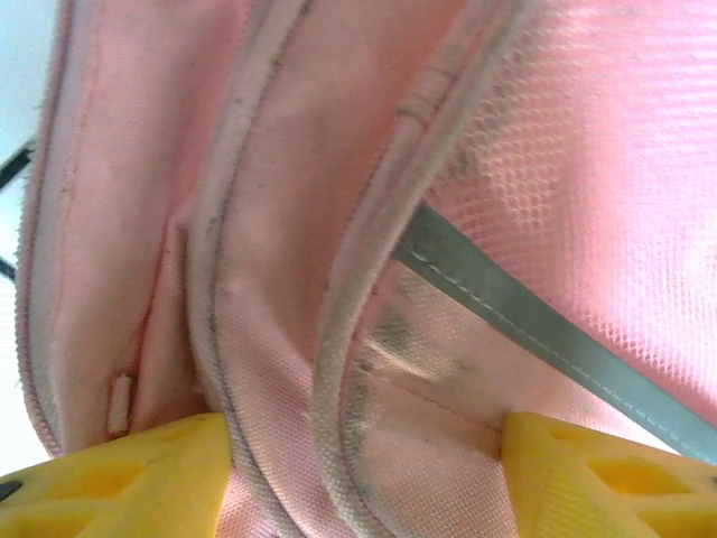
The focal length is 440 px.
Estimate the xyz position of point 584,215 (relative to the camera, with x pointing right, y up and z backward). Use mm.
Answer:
(42, 10, -82)

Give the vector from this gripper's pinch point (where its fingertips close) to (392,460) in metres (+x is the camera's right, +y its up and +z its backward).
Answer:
(0.006, -0.004, 0.003)

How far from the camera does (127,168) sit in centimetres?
8.7

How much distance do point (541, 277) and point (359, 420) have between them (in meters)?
0.045

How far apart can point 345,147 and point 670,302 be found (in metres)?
0.074

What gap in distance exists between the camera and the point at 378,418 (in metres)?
0.090

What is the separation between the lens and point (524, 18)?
2.86 inches

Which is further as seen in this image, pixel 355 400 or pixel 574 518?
pixel 355 400

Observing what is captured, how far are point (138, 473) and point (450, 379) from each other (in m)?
0.058

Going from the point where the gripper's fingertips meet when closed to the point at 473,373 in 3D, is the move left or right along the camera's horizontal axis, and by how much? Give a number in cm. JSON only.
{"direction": "right", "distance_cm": 2.2}

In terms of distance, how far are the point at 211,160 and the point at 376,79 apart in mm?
35

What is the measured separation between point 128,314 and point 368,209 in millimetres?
53

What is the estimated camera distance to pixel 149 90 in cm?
8.7

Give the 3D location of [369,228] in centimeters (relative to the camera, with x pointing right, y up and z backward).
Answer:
(0.2, 0.8, -8.1)

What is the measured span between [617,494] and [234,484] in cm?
7.0

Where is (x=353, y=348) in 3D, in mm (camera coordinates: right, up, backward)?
(-1, -14, -84)

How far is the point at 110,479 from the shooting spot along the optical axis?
2.72 inches

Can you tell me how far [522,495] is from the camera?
0.083 meters

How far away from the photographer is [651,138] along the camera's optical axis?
81 millimetres

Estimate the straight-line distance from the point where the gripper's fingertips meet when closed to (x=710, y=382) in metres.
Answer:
0.076

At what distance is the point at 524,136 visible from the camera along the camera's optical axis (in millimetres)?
77

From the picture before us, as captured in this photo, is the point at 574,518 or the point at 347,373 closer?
the point at 574,518

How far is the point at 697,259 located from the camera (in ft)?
0.290
